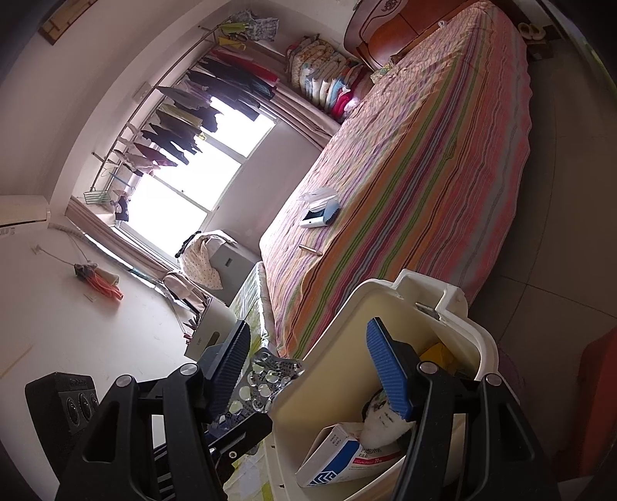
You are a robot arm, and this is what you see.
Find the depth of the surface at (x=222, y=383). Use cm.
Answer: The camera is 7.8 cm from the surface at (x=222, y=383).
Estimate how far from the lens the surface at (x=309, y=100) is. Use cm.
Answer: Roughly 244.9 cm.
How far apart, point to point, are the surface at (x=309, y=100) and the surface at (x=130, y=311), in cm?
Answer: They're about 288.6 cm apart.
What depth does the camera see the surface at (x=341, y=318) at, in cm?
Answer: Approximately 24.5 cm.
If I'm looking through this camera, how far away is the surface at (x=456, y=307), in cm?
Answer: I'd say 13.4 cm.
